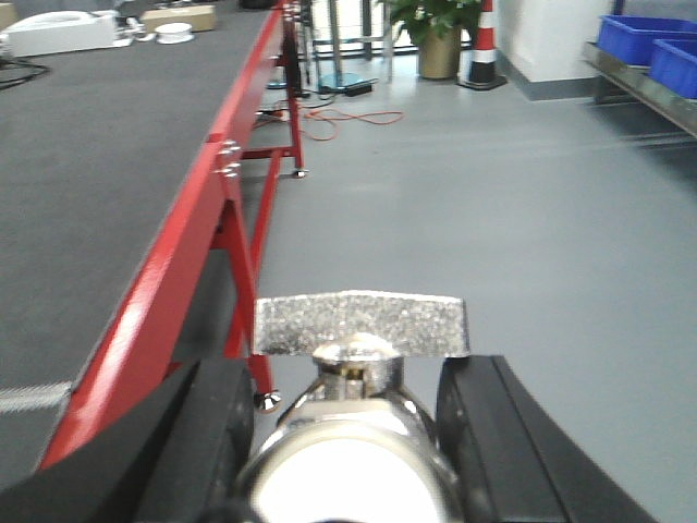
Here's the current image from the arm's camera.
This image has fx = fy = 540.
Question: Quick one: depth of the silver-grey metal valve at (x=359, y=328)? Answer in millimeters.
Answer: around 131 millimeters

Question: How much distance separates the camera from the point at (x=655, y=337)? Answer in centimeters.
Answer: around 158.4 centimeters

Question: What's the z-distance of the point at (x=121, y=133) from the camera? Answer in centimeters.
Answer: around 113.2 centimeters

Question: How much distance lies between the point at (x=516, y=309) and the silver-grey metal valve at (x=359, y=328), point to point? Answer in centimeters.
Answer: around 170.5 centimeters

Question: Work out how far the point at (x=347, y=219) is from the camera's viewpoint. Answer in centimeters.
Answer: around 227.6 centimeters

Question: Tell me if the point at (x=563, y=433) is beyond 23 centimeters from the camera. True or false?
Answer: false

